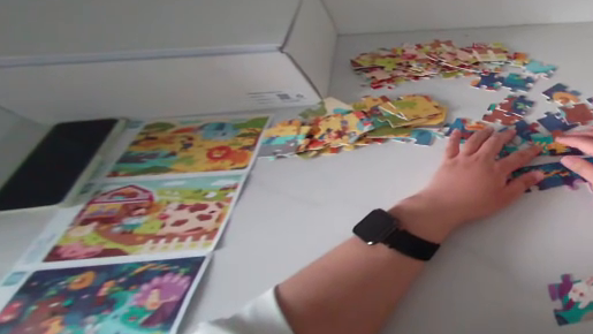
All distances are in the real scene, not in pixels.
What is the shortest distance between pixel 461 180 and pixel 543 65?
34.1 cm

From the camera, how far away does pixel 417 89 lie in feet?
1.86

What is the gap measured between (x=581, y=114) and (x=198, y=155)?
0.52 m

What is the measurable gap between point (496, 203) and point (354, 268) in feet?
0.50

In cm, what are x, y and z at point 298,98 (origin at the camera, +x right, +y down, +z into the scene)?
(-0.4, -12.7, 59.5)

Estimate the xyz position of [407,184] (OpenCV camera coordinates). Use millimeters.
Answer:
(123, 35, 493)

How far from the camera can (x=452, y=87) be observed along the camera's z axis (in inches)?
21.30

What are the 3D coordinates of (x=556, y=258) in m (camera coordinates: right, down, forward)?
(0.243, 0.139, 0.331)

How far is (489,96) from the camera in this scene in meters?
0.50

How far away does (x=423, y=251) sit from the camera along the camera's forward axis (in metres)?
0.37

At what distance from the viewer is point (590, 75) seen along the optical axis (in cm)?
45.0

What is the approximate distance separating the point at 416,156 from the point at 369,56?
26.3cm

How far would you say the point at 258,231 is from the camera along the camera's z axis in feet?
1.72

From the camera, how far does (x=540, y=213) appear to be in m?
0.37

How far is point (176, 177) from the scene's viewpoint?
2.018 ft

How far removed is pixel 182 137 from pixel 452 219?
42.2 centimetres

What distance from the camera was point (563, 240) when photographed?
1.109 ft

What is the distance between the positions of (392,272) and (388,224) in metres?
0.06
